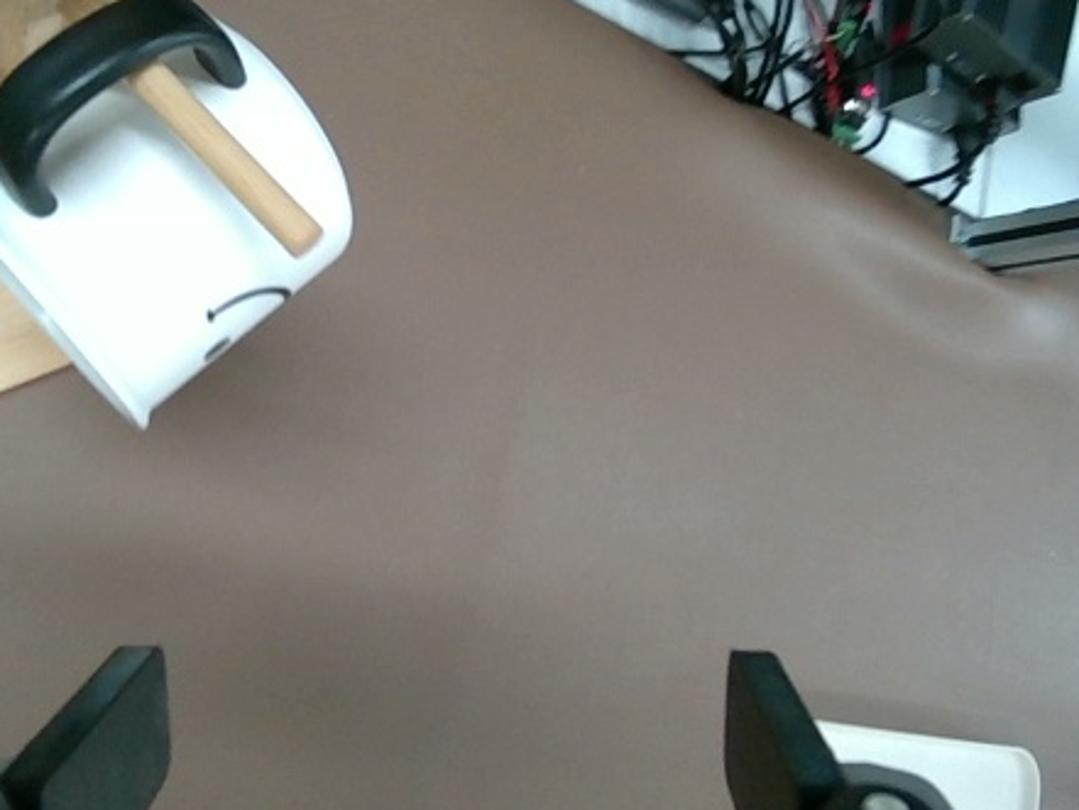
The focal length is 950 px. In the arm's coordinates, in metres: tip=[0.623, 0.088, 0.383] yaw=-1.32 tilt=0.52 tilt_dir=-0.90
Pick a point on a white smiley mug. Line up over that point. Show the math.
White smiley mug: at (145, 245)
Where the gripper would land: (157, 541)
Gap right in the image ≈ -0.040 m
Gap up in the image ≈ 0.096 m
Image right, in the arm's axes = (cos(yaw), sin(yaw)) = (cos(-1.32), sin(-1.32)) = (0.248, -0.969)
Image up, in the arm's axes = (-sin(yaw), cos(yaw)) = (0.969, 0.248)
Move = gap right × image right + gap up × image up = -0.040 × (0.248, -0.969) + 0.096 × (0.969, 0.248) = (0.083, 0.063) m
Goal = tip + move = (0.623, 0.088) + (0.083, 0.063) = (0.706, 0.151) m
Length of the move = √(0.083² + 0.063²) = 0.104 m
Lined up already (within 0.02 m)? 0.104 ≥ 0.02, so no
